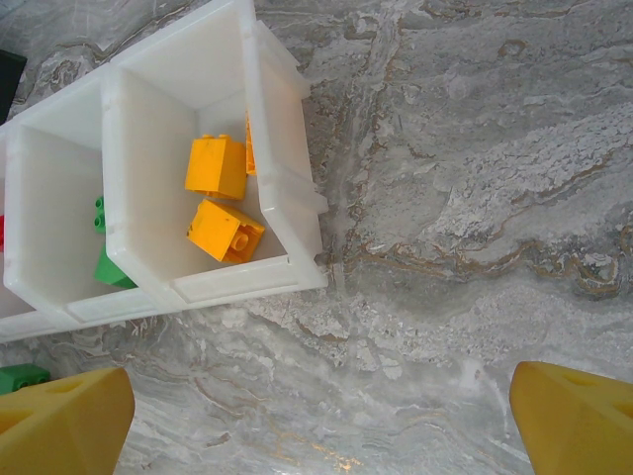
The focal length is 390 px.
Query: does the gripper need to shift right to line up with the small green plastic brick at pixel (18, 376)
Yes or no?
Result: no
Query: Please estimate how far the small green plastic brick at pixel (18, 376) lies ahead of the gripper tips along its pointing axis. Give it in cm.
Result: Roughly 20.3 cm.
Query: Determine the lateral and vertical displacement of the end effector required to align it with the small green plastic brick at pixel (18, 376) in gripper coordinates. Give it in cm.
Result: 28.3 cm to the left; 20.1 cm down.
